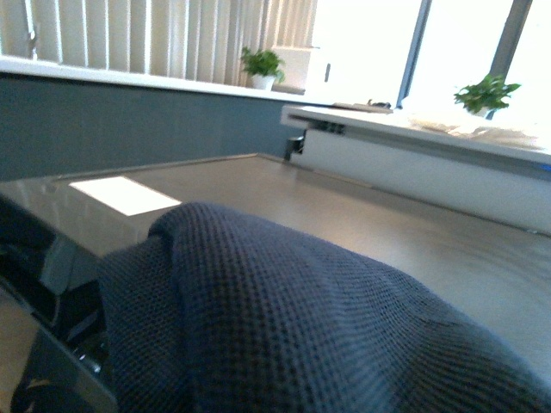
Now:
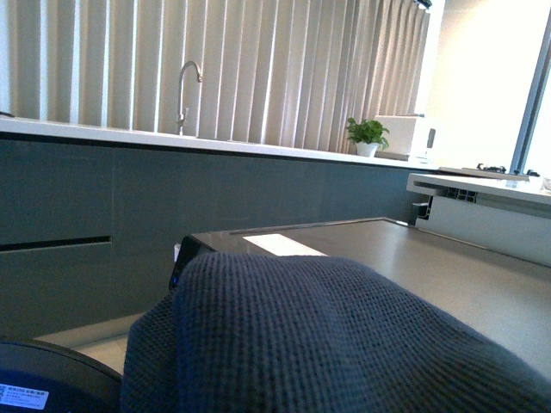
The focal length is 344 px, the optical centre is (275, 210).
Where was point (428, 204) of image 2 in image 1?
[302, 138]
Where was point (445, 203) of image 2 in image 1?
[317, 137]
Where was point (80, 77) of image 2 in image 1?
out of view
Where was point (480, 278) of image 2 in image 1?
[335, 211]
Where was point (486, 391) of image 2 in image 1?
on the gripper
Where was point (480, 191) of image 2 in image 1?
[348, 124]
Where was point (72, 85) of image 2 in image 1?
out of view
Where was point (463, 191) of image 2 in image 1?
[333, 124]
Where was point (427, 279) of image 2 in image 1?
[279, 216]
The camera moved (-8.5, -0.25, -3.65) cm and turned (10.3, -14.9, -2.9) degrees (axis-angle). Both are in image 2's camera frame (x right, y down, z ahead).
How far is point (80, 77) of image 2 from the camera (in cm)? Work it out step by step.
Same point in image 1: out of view, so can't triangulate
Depth ≈ 161.8 cm
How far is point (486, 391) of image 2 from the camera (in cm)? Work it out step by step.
Same point in image 1: it moves with the camera, so can't triangulate
Depth ≈ 6.3 cm
